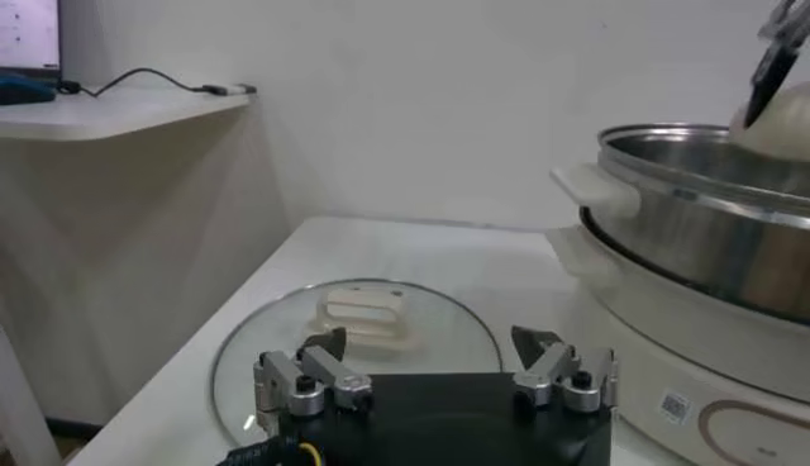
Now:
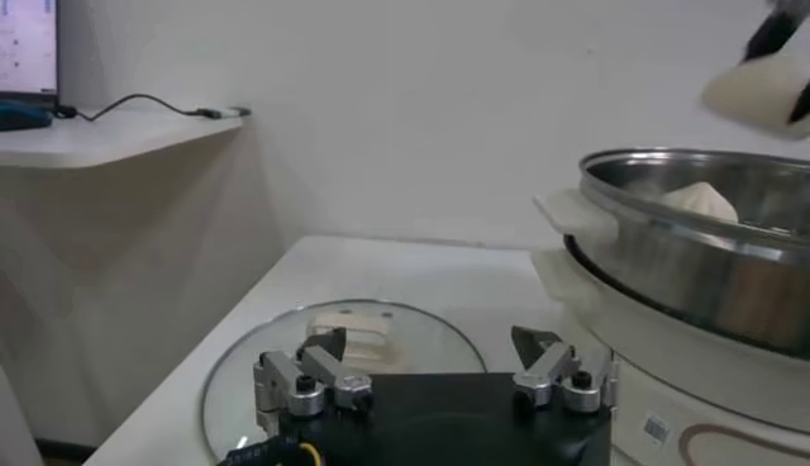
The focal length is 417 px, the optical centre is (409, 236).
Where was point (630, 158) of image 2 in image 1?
[650, 134]
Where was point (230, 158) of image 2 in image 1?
[236, 137]
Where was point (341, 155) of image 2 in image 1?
[348, 133]
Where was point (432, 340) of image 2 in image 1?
[442, 318]
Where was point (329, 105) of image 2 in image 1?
[336, 82]
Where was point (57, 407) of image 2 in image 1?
[67, 386]
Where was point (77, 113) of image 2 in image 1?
[81, 89]
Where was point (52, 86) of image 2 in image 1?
[55, 62]
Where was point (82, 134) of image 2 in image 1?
[86, 109]
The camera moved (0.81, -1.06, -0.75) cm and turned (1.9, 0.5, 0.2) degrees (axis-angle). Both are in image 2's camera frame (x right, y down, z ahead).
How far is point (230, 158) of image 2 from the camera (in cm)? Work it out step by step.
In image 1: (236, 137)
Lens distortion: small
With the camera's turn undone = (236, 137) rotated by (-1.9, -0.5, -0.2) degrees = (233, 152)
Shift in y = 152 − 158 = -6 px, too small to triangulate
Estimated depth ≈ 73.5 cm
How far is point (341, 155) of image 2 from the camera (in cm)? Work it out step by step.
In image 1: (348, 133)
Lens distortion: small
With the camera's turn undone = (348, 133) rotated by (-1.9, -0.5, -0.2) degrees = (344, 148)
Shift in y = 148 − 155 = -7 px, too small to triangulate
Estimated depth ≈ 70.9 cm
